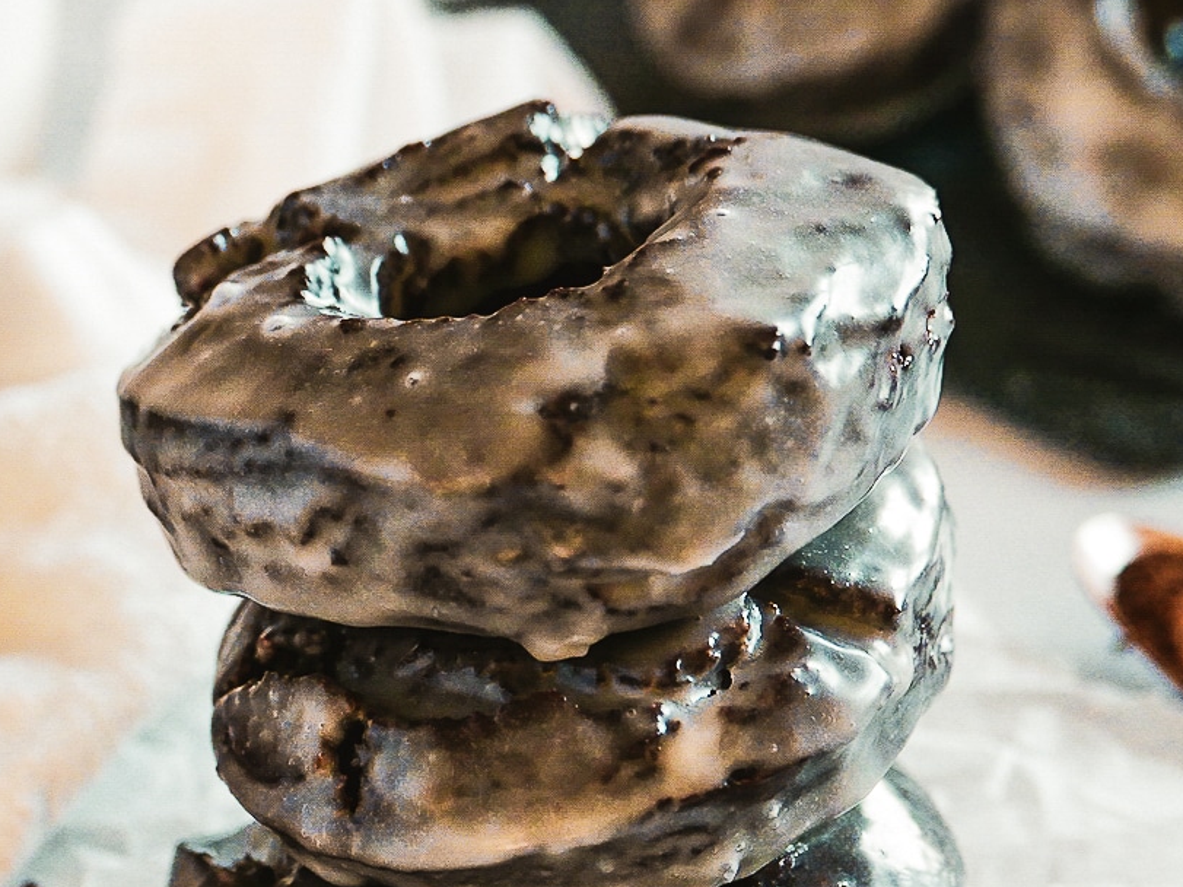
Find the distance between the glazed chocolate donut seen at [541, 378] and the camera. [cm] 31.2
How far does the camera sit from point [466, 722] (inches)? 13.0
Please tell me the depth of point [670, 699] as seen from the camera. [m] 0.326
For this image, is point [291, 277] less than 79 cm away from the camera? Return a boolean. True
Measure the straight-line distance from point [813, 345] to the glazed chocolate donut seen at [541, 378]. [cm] 2.6
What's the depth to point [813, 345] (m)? 0.314
